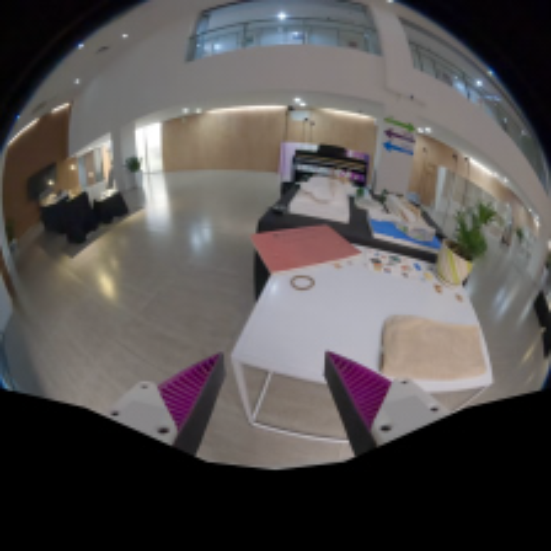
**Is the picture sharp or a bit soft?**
It's a bit soft and low in resolution, so the small details are hard to make out.

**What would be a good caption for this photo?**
A gripper approaches a white table in a spacious, modern lobby.

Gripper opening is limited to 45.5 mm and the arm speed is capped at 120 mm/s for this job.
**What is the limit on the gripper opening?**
The gripper opening is limited to 45.5 mm.

**how far away is pixel <259, 441> from the camera in this shot
Report lengths in feet. Format: JSON**
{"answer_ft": 2.9}

**camera to the pink sheet at <301, 247> distance pls
Report lengths in feet. Format: JSON**
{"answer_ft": 2.6}

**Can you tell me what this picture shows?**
A fisheye view of a large indoor hall shows a gripper's two jaws in front of a white table holding a folded beige cloth, a reddish-pink sheet, a ring and small scattered items, with a potted plant and a dark-covered table behind.

**What's the camera's distance to the beige towel at <436, 348>, in feet? Format: JSON**
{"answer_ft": 1.4}

